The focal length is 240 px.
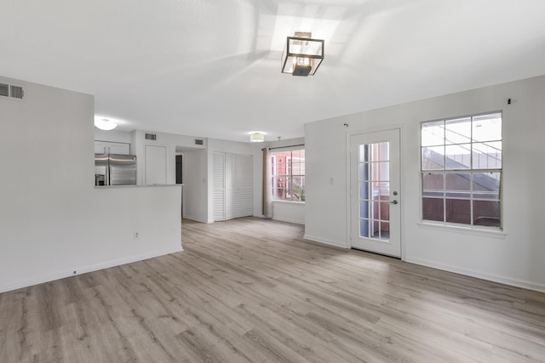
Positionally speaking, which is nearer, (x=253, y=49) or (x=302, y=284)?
(x=253, y=49)

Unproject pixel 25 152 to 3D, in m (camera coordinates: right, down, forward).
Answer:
(-2.96, -0.35, 2.84)

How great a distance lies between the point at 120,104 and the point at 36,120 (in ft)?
3.52

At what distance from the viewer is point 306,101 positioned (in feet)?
11.9

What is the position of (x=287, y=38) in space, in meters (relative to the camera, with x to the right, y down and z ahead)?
(0.11, -1.10, 1.83)

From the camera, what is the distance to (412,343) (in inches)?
74.6

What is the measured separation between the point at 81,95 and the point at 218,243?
10.5 feet

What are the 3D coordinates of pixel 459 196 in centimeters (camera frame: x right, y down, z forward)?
(264, 22, 335)

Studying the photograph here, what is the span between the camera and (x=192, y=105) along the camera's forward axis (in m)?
3.84

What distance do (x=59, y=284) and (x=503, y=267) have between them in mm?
5469

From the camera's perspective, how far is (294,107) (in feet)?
12.9

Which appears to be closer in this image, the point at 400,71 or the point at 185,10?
the point at 185,10

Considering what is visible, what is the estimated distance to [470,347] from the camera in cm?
185

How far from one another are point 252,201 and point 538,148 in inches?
259

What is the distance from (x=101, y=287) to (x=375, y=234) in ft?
13.2

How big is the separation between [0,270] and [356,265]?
4427 mm

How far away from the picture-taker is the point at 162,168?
620 centimetres

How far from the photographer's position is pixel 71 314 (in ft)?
7.45

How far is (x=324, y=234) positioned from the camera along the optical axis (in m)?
4.73

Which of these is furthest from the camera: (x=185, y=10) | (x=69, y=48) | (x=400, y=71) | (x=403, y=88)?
(x=403, y=88)

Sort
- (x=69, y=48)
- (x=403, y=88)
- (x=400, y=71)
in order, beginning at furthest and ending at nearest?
1. (x=403, y=88)
2. (x=400, y=71)
3. (x=69, y=48)

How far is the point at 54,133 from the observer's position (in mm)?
3035

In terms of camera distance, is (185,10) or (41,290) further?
(41,290)
